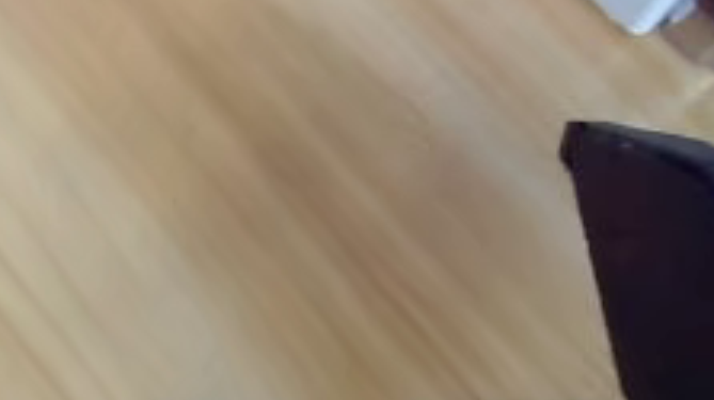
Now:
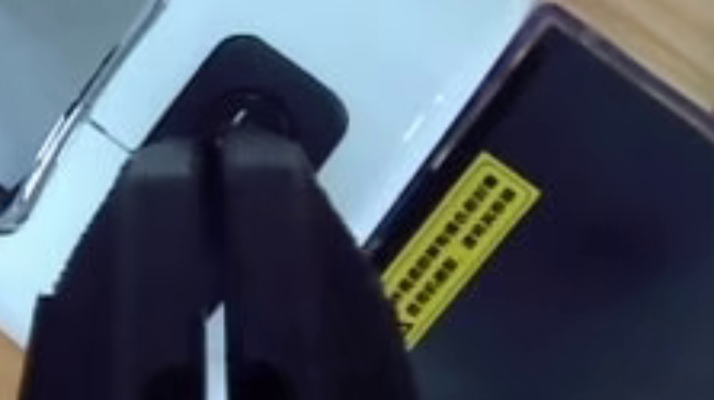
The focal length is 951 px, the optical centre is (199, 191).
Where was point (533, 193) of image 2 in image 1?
out of view
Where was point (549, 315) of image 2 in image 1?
out of view
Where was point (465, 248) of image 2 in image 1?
out of view
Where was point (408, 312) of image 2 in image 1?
out of view
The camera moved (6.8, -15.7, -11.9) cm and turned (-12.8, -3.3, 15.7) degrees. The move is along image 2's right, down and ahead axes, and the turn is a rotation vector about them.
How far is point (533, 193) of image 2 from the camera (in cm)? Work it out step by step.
Match in image 1: out of view, so can't triangulate
Depth by eye ≈ 16.5 cm
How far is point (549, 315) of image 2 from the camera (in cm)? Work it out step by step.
Match in image 1: out of view, so can't triangulate
Depth by eye ≈ 16.7 cm
